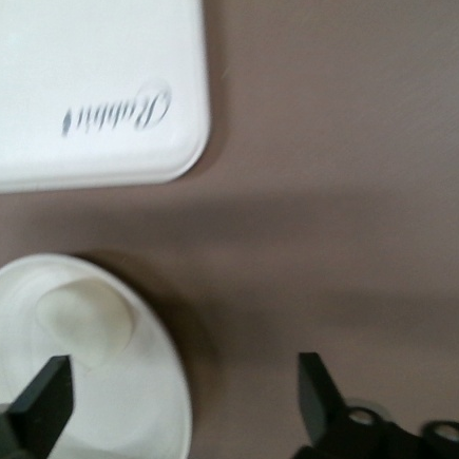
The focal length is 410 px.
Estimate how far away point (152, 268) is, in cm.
28.0
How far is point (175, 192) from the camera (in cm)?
26.8
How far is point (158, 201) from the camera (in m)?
0.272
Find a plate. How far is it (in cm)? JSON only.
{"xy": [135, 402], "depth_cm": 29.5}
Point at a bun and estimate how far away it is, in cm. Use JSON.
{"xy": [83, 325], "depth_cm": 29.7}
